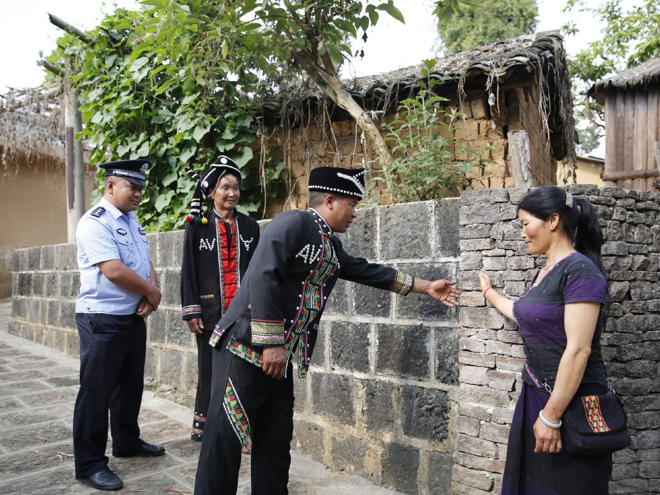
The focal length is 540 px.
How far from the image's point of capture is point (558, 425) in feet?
6.54

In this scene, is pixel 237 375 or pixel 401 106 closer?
pixel 237 375

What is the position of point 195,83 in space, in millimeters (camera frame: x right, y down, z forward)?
(-1505, -1832, 6003)

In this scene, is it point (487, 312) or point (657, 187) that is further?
point (657, 187)

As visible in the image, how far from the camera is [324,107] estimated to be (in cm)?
611

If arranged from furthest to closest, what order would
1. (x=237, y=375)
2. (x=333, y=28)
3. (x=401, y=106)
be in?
(x=401, y=106), (x=333, y=28), (x=237, y=375)

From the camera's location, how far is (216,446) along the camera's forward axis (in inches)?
96.6

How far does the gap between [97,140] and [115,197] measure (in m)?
4.16

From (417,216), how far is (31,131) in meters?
8.43

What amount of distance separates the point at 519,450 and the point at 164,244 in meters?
4.16

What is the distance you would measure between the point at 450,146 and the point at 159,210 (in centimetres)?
347

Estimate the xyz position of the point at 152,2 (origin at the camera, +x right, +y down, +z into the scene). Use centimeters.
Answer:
(-141, -194, 425)

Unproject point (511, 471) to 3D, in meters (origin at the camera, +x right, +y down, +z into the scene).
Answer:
(0.73, 0.90, 2.16)

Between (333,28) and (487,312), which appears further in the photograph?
(333,28)

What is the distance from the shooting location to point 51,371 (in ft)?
20.3

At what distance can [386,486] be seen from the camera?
11.2 feet

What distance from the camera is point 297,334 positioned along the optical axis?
263 centimetres

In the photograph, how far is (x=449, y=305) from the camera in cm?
304

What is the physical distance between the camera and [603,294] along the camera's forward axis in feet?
6.43

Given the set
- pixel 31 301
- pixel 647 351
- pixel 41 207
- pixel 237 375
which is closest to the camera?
pixel 237 375

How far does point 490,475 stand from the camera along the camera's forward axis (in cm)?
279

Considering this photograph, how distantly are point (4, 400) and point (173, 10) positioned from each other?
382cm

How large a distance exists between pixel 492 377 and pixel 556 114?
5.98 metres
